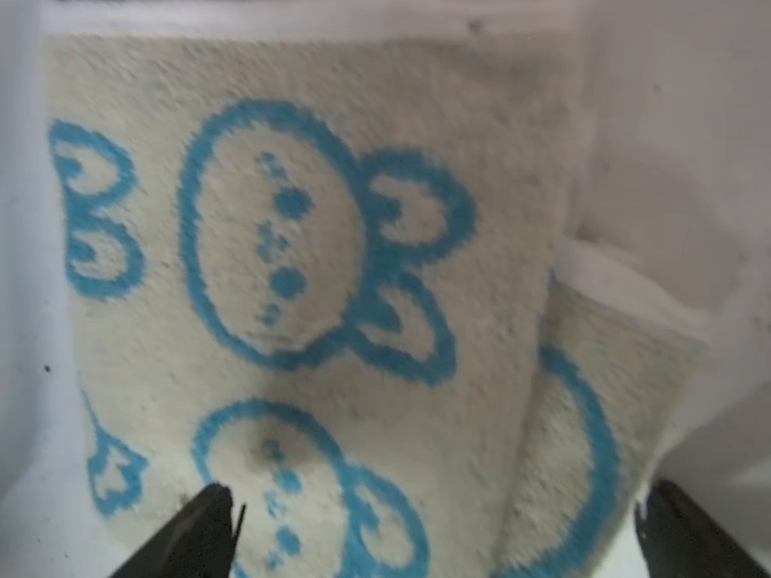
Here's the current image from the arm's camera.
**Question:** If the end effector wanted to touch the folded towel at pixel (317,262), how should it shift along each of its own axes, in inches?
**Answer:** Left: 1.0 in, up: 1.7 in, forward: 0.8 in.

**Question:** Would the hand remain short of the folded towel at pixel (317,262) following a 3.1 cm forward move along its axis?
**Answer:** No.

